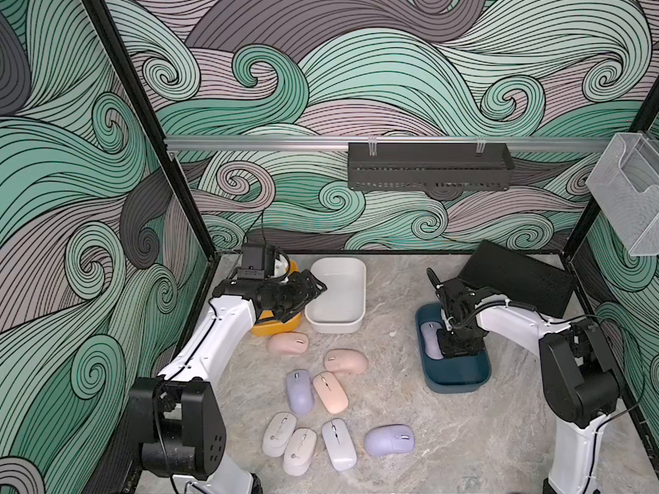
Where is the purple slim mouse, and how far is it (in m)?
(300, 392), 0.909 m
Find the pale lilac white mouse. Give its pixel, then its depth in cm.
(337, 438), 83.4 cm
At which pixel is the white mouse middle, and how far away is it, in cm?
(299, 455), 80.8 cm
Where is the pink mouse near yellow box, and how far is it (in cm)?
(280, 343), 100.1 cm
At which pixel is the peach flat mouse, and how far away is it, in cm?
(326, 386), 91.5 cm
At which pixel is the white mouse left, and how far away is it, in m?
(282, 426), 0.852 m
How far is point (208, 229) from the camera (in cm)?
120.8
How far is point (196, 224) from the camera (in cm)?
115.6
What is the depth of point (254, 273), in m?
0.683
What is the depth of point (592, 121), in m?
0.948
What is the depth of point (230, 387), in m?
0.938
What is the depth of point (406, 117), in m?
0.934
